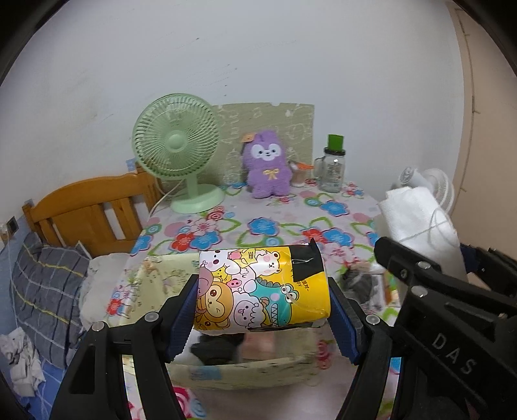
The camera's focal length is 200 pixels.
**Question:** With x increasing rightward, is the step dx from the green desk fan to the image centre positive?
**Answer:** yes

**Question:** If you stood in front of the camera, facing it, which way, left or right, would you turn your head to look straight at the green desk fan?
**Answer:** right

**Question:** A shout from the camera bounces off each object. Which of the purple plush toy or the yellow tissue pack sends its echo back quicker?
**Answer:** the yellow tissue pack

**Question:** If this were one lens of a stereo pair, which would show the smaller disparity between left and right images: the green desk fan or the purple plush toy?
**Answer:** the purple plush toy

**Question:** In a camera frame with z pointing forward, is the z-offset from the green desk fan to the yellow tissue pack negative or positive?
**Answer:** negative

